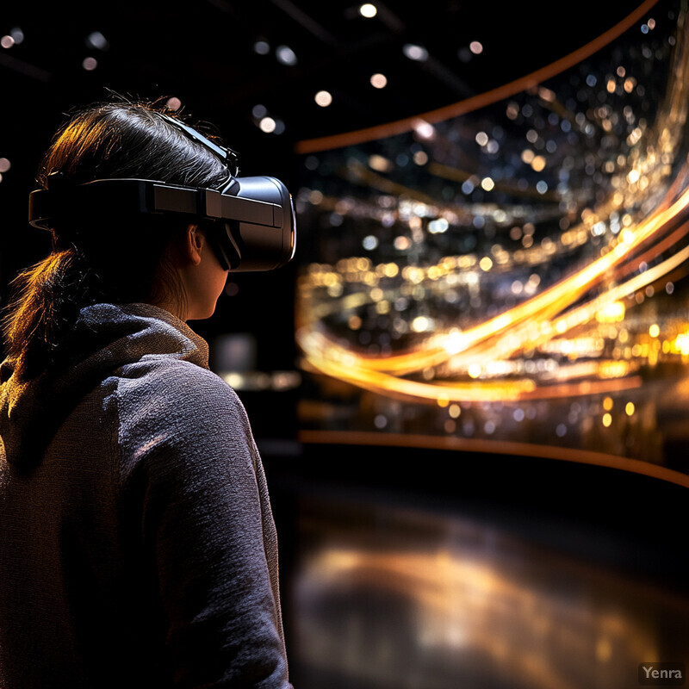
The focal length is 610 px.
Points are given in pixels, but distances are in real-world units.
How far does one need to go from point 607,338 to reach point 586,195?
110cm

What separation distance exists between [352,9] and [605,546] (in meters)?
4.00

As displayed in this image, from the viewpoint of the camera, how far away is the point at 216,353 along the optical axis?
7.54 meters

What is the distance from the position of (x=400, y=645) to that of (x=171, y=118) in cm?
232

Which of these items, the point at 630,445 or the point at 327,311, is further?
the point at 327,311

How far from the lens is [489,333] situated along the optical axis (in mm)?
5355

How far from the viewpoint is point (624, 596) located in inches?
115

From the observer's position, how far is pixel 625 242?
4035mm

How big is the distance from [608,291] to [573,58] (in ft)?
6.07

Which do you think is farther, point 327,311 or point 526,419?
point 327,311

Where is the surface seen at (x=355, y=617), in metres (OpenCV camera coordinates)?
(0.05, 1.22, 2.73)

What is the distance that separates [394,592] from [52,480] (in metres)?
2.74

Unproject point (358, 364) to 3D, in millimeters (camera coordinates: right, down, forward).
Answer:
(146, 208, 6301)

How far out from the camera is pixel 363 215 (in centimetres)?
624

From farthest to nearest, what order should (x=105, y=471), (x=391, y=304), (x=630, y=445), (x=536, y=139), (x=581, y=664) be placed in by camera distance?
1. (x=391, y=304)
2. (x=536, y=139)
3. (x=630, y=445)
4. (x=581, y=664)
5. (x=105, y=471)

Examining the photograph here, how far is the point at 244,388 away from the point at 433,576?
449 cm

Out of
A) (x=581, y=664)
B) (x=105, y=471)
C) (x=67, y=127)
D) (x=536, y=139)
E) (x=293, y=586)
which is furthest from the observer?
(x=536, y=139)

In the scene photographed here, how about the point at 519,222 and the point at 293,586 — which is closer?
the point at 293,586

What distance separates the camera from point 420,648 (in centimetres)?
240

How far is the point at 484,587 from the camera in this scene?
122 inches

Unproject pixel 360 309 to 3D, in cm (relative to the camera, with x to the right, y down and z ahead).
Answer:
(16, -36, 629)

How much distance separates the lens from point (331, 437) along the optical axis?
646cm

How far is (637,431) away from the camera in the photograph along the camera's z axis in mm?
3916
